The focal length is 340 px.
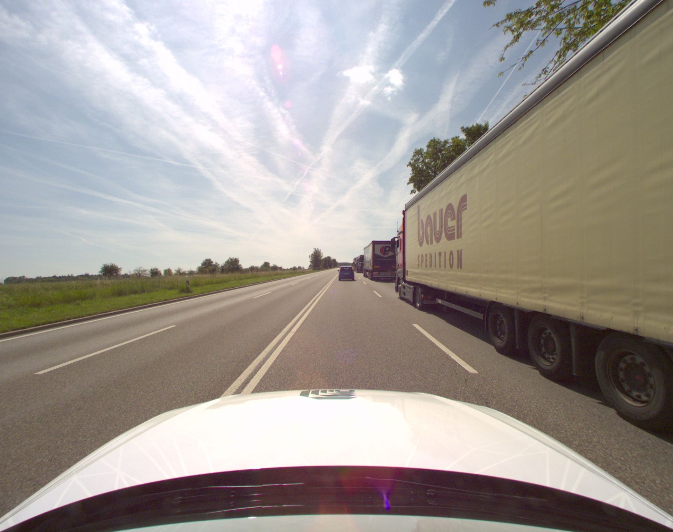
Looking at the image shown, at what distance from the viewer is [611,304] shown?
3507mm

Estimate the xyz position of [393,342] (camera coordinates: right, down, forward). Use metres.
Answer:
(1.13, 1.51, 6.85)

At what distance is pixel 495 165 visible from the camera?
5.91 meters

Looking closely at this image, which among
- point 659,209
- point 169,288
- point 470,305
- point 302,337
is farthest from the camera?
point 169,288

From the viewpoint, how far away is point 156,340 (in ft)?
23.2

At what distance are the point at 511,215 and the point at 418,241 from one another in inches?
243

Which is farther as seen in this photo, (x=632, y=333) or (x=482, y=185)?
(x=482, y=185)

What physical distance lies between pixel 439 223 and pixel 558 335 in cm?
509

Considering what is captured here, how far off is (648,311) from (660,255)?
19.6 inches

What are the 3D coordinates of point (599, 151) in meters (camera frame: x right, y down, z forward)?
(2.73, -1.18, 3.61)

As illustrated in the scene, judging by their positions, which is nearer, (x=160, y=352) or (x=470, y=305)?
(x=160, y=352)

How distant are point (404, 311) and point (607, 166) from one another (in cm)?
832

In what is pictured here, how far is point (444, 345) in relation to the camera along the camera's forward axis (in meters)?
6.48

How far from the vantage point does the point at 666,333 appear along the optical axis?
2.91 m

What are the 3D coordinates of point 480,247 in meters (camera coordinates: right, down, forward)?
(2.75, -0.34, 6.56)

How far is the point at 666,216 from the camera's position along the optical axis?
9.56 feet

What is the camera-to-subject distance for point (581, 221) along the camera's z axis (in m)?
3.90

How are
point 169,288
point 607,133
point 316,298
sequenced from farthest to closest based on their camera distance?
point 169,288 → point 316,298 → point 607,133

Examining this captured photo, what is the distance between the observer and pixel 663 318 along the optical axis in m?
2.96

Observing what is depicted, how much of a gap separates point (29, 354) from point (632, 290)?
8.95 meters

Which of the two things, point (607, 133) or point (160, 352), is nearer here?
point (607, 133)

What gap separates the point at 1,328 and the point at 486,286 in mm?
11004

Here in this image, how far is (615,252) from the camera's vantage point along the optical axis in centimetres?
345
